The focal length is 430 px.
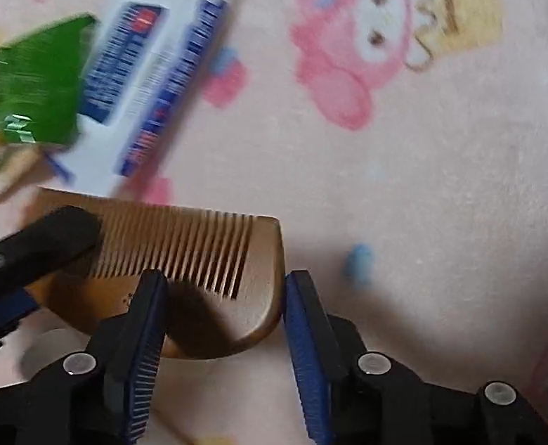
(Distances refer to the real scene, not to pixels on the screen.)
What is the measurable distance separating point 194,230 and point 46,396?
0.241 ft

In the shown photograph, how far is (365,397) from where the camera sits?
0.08 meters

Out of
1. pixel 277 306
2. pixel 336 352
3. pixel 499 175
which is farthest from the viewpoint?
pixel 499 175

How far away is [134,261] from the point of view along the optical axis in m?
0.14

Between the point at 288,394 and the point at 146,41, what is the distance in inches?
7.73

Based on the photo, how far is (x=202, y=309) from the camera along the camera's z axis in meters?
0.13

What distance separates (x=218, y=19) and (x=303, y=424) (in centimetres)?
20.1

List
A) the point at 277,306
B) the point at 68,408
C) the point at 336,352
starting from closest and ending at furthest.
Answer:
the point at 68,408
the point at 336,352
the point at 277,306

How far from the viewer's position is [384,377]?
7.9cm

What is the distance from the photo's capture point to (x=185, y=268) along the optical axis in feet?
0.43

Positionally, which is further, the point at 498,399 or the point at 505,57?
the point at 505,57

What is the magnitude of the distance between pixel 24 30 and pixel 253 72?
0.22 metres

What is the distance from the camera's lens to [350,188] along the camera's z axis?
173 mm

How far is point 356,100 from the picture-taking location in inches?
6.94

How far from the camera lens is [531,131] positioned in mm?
145

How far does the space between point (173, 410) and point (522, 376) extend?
0.16 metres

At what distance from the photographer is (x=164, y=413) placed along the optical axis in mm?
207

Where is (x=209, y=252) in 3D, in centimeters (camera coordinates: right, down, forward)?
(-1.9, 0.9, 12.9)

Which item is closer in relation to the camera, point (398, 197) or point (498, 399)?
point (498, 399)

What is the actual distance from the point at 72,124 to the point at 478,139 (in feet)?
0.71

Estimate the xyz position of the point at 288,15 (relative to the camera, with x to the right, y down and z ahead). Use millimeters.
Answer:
(9, -102, 197)

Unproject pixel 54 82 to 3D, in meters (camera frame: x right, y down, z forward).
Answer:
(-0.133, -0.083, 0.229)
